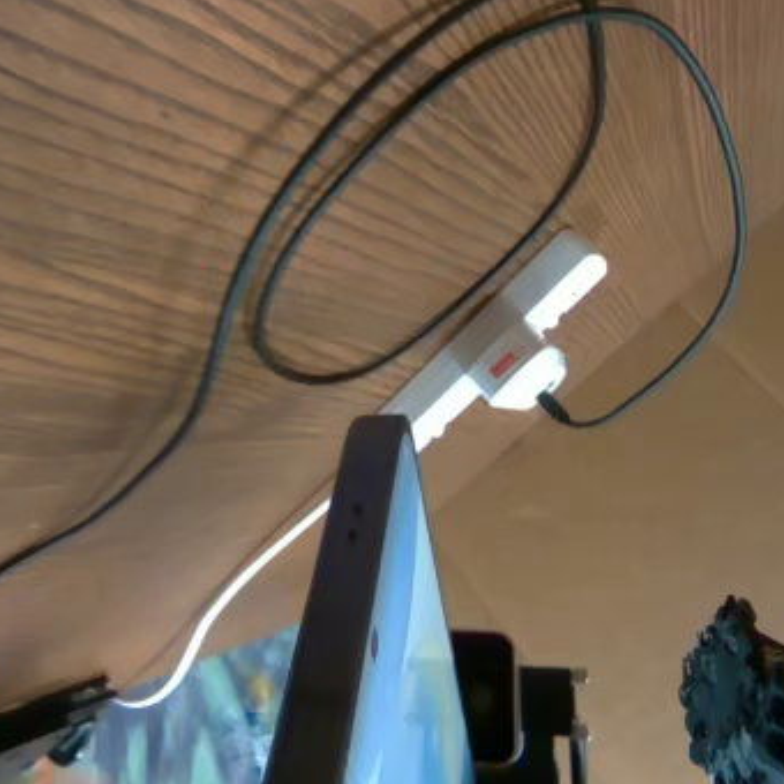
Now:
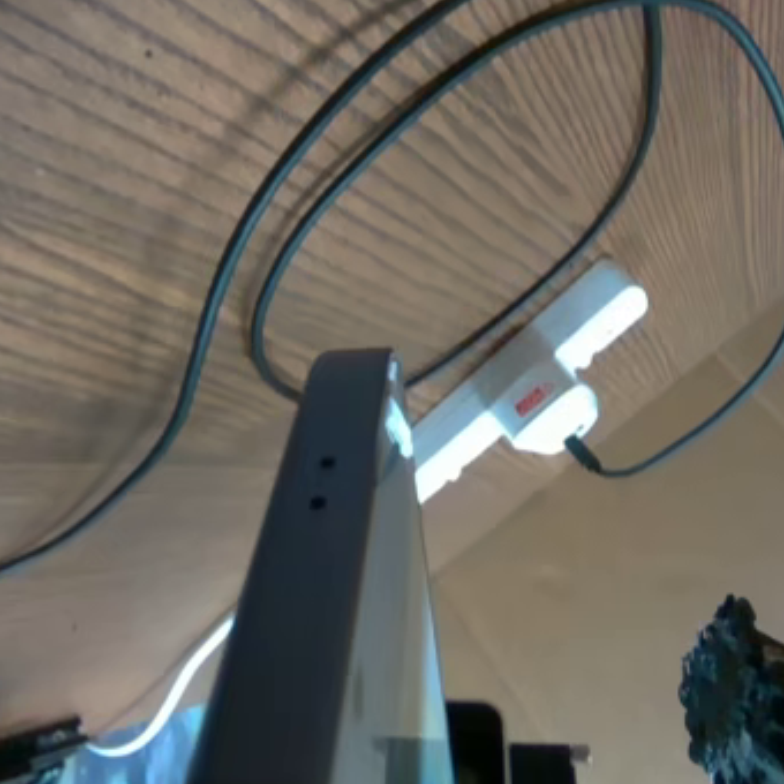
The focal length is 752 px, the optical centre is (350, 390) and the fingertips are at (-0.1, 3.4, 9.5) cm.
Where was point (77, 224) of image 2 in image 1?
[106, 254]
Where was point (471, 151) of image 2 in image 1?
[440, 154]
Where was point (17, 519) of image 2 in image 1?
[54, 504]
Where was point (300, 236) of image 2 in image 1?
[296, 243]
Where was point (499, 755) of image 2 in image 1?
[509, 676]
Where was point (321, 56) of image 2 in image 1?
[307, 96]
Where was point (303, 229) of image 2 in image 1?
[298, 237]
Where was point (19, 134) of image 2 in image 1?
[60, 190]
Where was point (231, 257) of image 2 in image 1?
[243, 269]
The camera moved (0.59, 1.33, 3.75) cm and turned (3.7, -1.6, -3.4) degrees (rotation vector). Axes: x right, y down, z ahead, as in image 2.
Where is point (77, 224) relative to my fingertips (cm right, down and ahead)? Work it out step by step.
Match in image 1: (106, 254)
Lens distortion: small
Without the rotation = (106, 254) rotated by (-3.7, 1.6, 3.4) degrees = (138, 291)
Shift in y = 291 - 224 = 67 px
Pixels from centre = 291 - 390 = -99 px
Depth = (focal length * move down - pixels from centre * move ahead) / shift = (752 * 1.33 - (-99) * 3.75) / 67 = (1000.16 - (-371.25)) / 67 = 1371.41 / 67 = 20.5 cm
Right of the camera = (x - centre x) * depth / focal length = (77 - 350) * 20.5 / 752 = -7.4 cm
Down from the camera = (y - centre y) * depth / focal length = (224 - 390) * 20.5 / 752 = -4.5 cm
Offset = (right, down, depth) - fingertips = (-7.4, -4.5, 20.5) - (-0.1, 3.4, 9.5) = (-7.3, -7.9, 11.0) cm
Between the fingers? no
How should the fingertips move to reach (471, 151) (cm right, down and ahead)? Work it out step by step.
Match in image 1: (440, 154)
Lens distortion: small
Without the rotation = (440, 154) rotated by (-3.7, 1.6, 3.4) degrees = (472, 212)
Shift in y = 212 - 151 = 61 px
Pixels from centre = 212 - 390 = -178 px
Depth = (focal length * move down - pixels from centre * move ahead) / shift = (752 * 1.33 - (-178) * 3.75) / 61 = (1000.16 - (-667.5)) / 61 = 1667.66 / 61 = 27.3 cm
Right of the camera = (x - centre x) * depth / focal length = (471 - 350) * 27.3 / 752 = 4.4 cm
Down from the camera = (y - centre y) * depth / focal length = (151 - 390) * 27.3 / 752 = -8.7 cm
Offset = (right, down, depth) - fingertips = (4.4, -8.7, 27.3) - (-0.1, 3.4, 9.5) = (4.5, -12.1, 17.8) cm
Between the fingers? no
